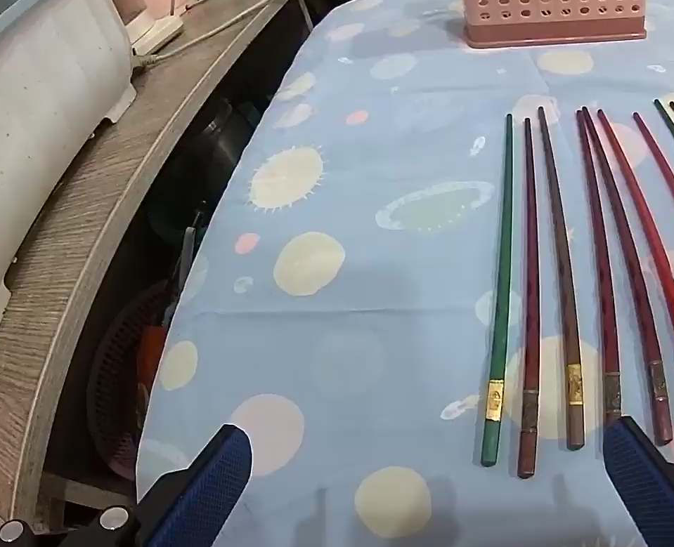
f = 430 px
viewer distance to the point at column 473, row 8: 12.9 inches
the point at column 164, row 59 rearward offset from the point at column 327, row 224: 6.9 inches
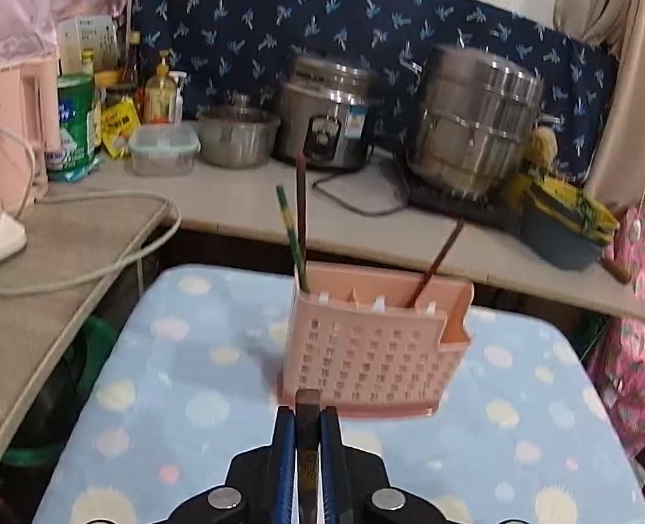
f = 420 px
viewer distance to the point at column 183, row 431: 14.4 inches
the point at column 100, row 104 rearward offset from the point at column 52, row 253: 14.9 inches
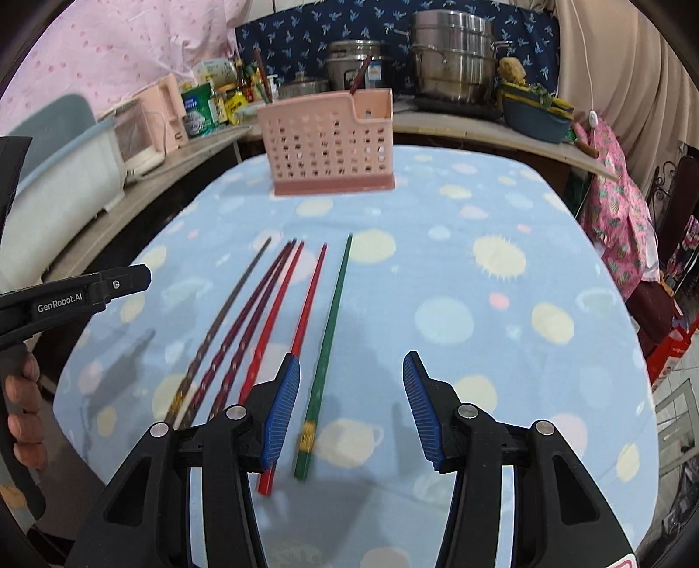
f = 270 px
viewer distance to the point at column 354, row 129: 12.1 inches
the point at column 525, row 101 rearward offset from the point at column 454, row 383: 11.6 inches
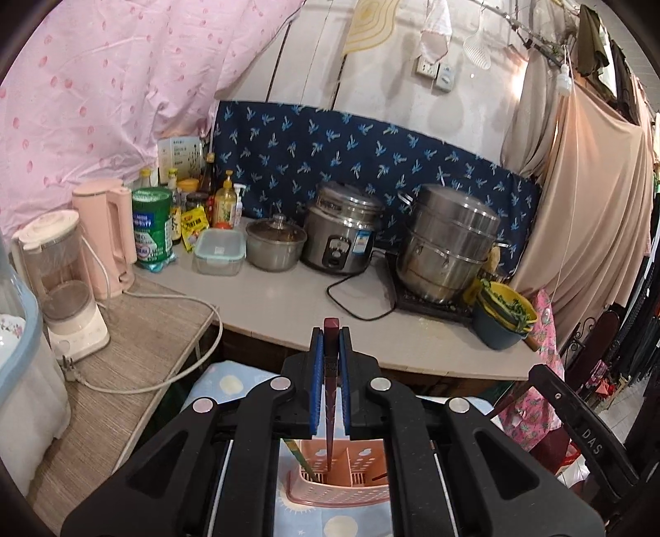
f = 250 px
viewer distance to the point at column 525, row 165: 32.1 inches
